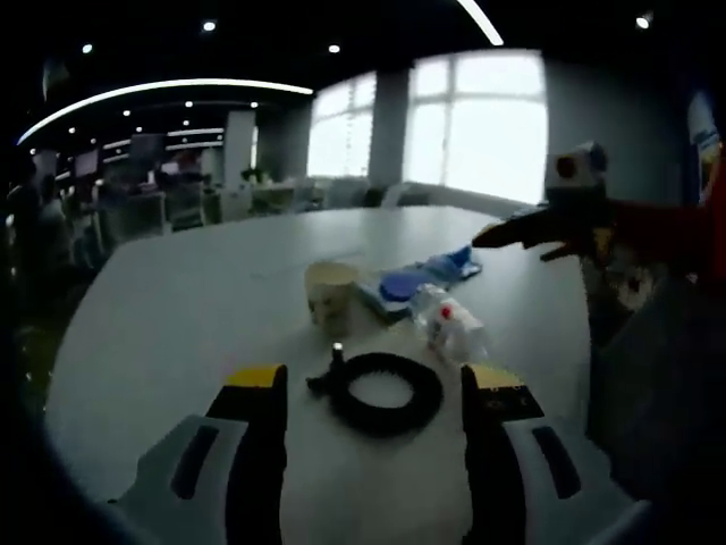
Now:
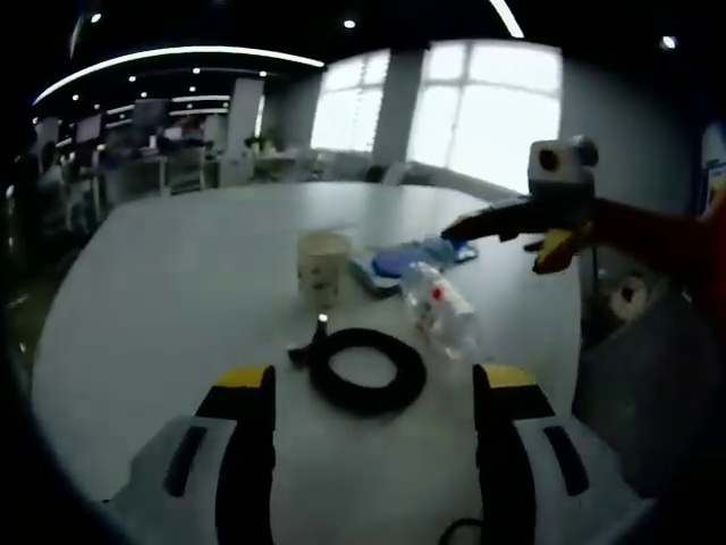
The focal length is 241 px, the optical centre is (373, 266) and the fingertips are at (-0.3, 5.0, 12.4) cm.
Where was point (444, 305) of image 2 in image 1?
[453, 323]
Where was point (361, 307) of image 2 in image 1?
[373, 333]
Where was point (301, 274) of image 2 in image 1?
[312, 306]
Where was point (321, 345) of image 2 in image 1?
[338, 372]
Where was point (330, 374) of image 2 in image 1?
[349, 399]
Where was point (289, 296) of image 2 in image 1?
[303, 329]
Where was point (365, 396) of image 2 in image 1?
[383, 417]
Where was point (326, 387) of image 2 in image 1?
[345, 413]
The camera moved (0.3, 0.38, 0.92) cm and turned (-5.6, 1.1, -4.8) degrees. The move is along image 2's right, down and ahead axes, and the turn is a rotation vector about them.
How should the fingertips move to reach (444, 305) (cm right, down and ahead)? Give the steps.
Same point in image 1: (453, 323)
Lens distortion: small
Corrected for the turn = (453, 323) rotated by (5.6, -1.1, 4.8) degrees = (442, 304)
Parallax in x = 442 - 444 = -2 px, too small to triangulate
Estimated depth ≈ 25.2 cm
Right of the camera ≈ 7.7 cm
Down from the camera ≈ 4.3 cm
From the fingertips = (right, down, depth) - fingertips = (7.7, 4.3, 25.2) - (-0.3, 5.0, 12.4) = (8.0, -0.7, 12.8) cm
Is that point where the fingertips would close? no
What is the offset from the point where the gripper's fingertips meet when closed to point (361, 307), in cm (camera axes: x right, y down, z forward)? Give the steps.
Same point in image 1: (373, 333)
Lens distortion: small
Corrected for the turn = (373, 333) rotated by (5.6, -1.1, 4.8) degrees = (364, 308)
Parallax in x = 364 - 361 = 3 px, too small to triangulate
Estimated depth ≈ 31.0 cm
Right of the camera = (x - centre x) × depth / focal length = (361 - 373) × 31.0 / 241 = -1.5 cm
Down from the camera = (y - centre y) × depth / focal length = (307 - 266) × 31.0 / 241 = 5.3 cm
From the fingertips = (right, down, depth) - fingertips = (-1.5, 5.3, 31.0) - (-0.3, 5.0, 12.4) = (-1.2, 0.3, 18.6) cm
Is that point where the fingertips would close? no
